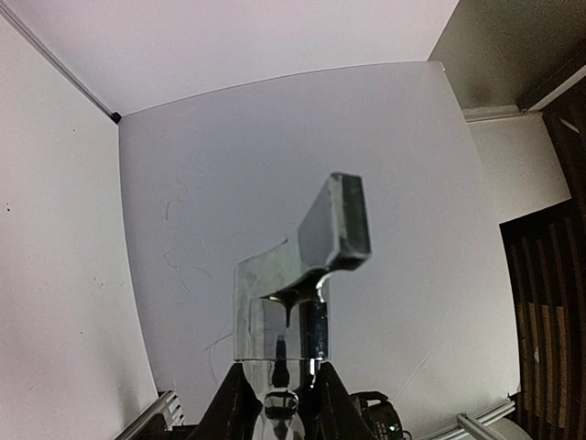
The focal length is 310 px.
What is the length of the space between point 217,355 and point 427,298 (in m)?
0.524

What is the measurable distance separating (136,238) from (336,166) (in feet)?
1.718

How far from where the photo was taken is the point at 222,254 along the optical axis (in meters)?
0.720

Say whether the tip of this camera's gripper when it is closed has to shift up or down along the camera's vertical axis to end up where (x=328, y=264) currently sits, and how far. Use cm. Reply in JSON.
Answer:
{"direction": "up", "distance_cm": 4.2}

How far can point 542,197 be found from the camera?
4.191ft

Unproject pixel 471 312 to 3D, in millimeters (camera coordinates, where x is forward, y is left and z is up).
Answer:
(682, -480, -251)

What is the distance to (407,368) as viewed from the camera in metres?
0.664

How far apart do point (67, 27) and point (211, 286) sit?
0.647 metres

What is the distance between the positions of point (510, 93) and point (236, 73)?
4.625 feet

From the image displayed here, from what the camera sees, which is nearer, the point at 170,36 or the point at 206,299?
the point at 170,36

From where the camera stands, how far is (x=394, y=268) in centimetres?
70.8

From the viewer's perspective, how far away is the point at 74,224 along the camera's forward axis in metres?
0.485

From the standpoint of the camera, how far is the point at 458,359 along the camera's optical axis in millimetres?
662

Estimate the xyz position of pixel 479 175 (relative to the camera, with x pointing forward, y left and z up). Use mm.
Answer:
(743, -536, 108)

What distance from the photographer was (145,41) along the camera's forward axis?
54.9cm

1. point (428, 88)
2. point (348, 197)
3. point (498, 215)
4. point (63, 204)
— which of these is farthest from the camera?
point (498, 215)

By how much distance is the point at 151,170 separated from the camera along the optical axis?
0.755 meters

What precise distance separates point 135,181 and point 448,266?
0.822 meters

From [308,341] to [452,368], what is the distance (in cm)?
80.8

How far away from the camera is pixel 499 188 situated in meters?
1.296

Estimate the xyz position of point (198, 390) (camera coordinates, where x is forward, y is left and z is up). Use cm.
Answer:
(66.0, 21.2, -43.0)

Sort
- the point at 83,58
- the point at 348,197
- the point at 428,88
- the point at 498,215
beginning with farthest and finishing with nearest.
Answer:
the point at 498,215 > the point at 428,88 > the point at 83,58 > the point at 348,197

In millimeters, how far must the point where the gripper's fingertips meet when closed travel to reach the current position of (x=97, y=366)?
526

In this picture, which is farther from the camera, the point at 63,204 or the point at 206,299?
the point at 206,299

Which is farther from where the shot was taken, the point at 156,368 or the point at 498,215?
the point at 498,215

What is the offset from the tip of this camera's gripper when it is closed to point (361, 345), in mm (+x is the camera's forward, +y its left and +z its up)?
(585, -179, -255)

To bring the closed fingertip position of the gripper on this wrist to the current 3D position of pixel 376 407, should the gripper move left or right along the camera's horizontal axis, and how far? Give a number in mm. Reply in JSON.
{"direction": "right", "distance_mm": 89}
